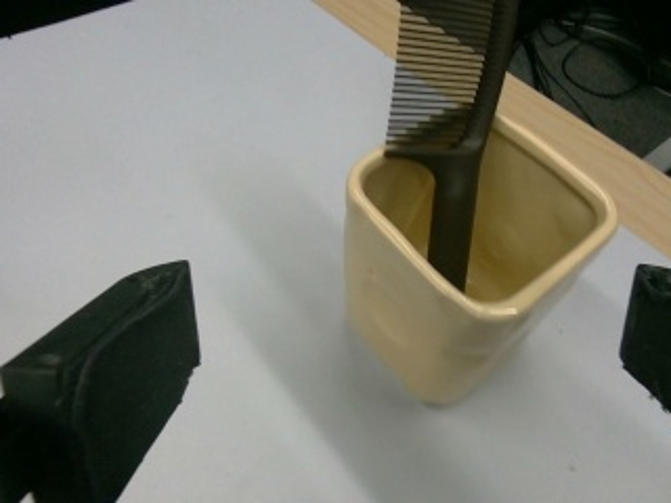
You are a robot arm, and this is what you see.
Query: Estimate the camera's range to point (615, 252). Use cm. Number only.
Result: 27.8
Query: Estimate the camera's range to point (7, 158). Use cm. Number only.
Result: 32.5
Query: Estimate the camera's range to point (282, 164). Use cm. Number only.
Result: 32.1
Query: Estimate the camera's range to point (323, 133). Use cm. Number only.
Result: 33.9
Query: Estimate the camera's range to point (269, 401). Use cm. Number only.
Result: 23.2
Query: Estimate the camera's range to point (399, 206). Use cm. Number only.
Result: 20.6
